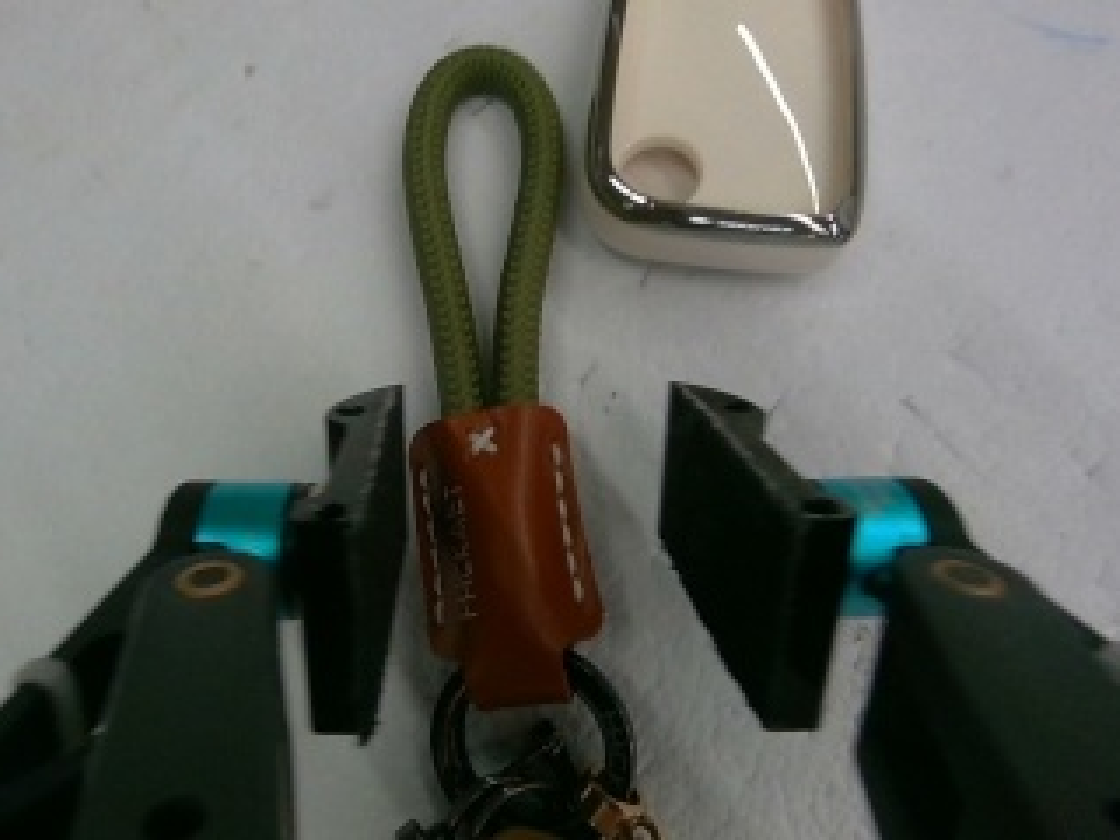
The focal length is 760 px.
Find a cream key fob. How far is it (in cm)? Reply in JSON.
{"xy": [722, 166], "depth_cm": 10.8}
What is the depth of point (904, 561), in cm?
6.5
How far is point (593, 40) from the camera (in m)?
0.134
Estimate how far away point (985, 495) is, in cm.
10.8
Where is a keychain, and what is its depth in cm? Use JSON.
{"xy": [512, 600], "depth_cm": 9.6}
